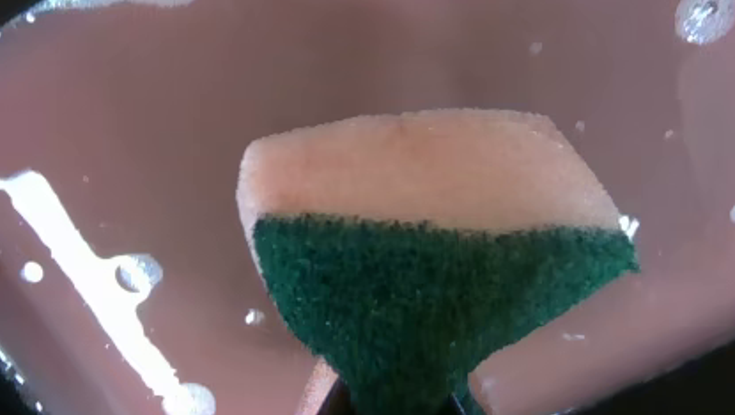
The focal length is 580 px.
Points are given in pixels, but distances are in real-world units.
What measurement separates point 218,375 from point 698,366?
0.141 metres

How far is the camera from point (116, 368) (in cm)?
16.9

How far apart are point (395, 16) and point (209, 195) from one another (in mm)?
67

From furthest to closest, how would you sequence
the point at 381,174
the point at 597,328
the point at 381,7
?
the point at 597,328, the point at 381,7, the point at 381,174

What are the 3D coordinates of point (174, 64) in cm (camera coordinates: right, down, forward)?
(-4.8, -3.6, 14.5)

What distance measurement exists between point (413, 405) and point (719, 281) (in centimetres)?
12.8

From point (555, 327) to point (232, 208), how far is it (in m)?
0.097

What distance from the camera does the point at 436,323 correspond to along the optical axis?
7.6 cm

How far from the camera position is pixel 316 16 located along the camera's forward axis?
0.142m

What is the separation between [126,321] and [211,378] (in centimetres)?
2.9

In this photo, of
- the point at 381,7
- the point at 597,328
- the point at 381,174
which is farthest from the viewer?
the point at 597,328

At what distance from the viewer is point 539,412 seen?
17.3 centimetres

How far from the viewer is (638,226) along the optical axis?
0.157 metres

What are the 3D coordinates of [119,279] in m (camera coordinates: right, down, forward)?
(-0.068, 0.020, 0.161)

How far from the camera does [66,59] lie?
5.69 inches

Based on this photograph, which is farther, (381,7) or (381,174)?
(381,7)

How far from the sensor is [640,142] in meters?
0.150

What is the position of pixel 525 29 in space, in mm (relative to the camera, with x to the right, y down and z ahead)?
(40, -45, 142)

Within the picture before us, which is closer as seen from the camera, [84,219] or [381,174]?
[381,174]

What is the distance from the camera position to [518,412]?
0.570 ft

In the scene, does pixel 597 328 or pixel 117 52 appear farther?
pixel 597 328

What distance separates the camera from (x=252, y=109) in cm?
14.8

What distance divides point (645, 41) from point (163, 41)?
121 millimetres
